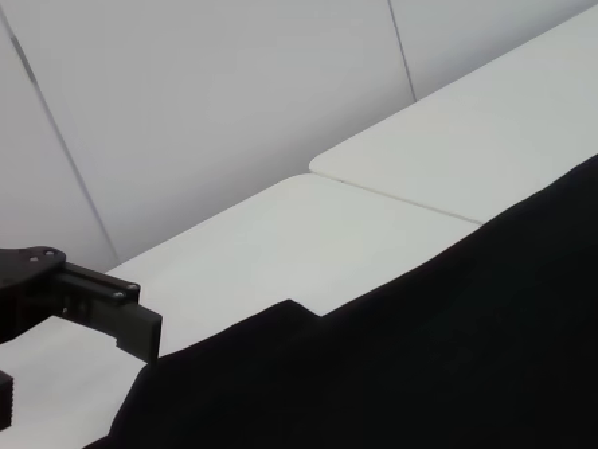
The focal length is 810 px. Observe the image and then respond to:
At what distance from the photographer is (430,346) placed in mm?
499

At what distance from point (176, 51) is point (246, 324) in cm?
34.1

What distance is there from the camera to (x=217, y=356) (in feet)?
1.863

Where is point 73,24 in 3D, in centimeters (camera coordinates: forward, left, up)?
(76.5, 21.3, 18.9)

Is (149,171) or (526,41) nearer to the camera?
(149,171)

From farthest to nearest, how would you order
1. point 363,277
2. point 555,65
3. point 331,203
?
point 555,65, point 331,203, point 363,277

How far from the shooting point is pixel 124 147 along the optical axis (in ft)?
2.684

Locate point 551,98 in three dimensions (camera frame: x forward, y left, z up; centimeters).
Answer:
(80.5, -24.8, 12.4)

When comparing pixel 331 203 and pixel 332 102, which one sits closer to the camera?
pixel 331 203

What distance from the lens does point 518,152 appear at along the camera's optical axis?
2.361 ft

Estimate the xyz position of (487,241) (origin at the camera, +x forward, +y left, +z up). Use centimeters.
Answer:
(59.0, -13.5, -1.2)

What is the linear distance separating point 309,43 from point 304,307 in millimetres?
382

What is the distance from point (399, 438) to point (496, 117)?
1.489 feet

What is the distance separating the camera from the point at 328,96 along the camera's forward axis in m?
0.909

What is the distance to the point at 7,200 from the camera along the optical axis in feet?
2.564

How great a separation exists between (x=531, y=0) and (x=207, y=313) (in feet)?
2.013

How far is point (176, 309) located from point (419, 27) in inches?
18.61

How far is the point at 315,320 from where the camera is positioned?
57.0cm

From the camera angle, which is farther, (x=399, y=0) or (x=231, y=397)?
(x=399, y=0)

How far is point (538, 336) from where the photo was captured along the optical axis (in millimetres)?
475

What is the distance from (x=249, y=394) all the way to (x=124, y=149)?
38.5 cm

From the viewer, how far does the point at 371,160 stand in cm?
81.6

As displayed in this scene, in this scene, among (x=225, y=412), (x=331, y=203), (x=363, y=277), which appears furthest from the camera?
(x=331, y=203)
